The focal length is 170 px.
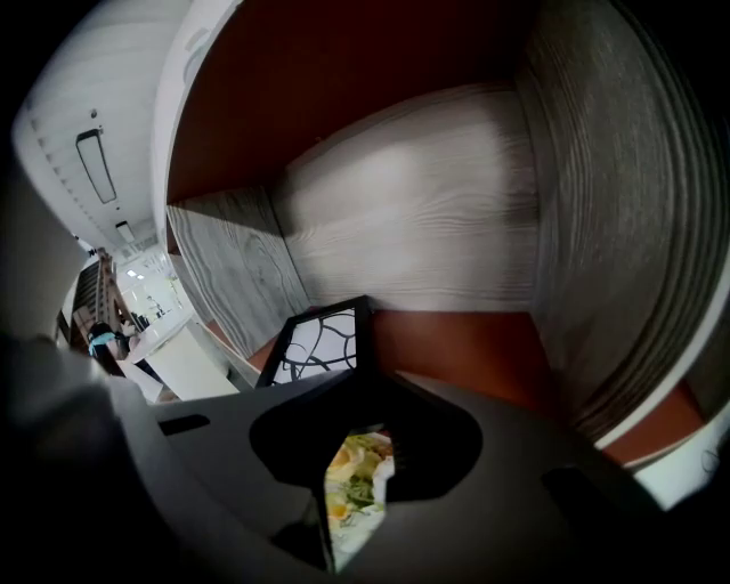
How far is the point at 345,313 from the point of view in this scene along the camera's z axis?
19.6cm

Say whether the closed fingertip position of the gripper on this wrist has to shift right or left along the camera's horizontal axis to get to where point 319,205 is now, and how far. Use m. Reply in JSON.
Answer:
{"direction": "left", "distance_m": 0.048}

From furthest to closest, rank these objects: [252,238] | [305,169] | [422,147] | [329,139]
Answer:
[252,238], [305,169], [329,139], [422,147]

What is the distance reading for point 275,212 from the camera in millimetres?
217

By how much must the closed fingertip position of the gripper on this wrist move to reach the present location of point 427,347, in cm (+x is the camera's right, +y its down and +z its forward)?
(5.9, -0.1, 3.7)

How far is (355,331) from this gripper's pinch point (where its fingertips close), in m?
0.049

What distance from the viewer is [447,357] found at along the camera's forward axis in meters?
0.127

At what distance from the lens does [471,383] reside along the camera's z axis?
0.102 metres

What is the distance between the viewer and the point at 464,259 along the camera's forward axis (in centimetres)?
13.8

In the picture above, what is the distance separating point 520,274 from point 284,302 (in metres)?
0.281

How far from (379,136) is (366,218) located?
0.076 meters

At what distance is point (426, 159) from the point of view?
0.112 metres

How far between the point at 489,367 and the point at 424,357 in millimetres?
52

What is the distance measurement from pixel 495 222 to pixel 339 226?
150 mm

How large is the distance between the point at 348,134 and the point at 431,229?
0.117 m

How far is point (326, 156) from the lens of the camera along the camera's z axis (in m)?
0.145

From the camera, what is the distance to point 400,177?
0.128 meters

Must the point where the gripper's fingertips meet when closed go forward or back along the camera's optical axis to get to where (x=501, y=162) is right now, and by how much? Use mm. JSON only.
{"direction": "back", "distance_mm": 18}

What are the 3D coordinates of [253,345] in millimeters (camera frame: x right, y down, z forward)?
(-151, 74, 194)

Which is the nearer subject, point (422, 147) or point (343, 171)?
point (422, 147)

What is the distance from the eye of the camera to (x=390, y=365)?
0.456 feet

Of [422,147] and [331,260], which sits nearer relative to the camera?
[422,147]

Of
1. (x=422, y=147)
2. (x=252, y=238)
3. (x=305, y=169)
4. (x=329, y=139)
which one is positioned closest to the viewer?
(x=422, y=147)

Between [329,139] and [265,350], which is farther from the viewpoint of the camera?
[265,350]

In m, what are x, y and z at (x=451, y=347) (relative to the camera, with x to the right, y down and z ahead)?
(0.070, 0.050, 0.135)

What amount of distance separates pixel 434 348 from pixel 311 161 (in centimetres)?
22.3

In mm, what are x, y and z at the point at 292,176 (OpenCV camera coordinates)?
(-91, -135, 174)
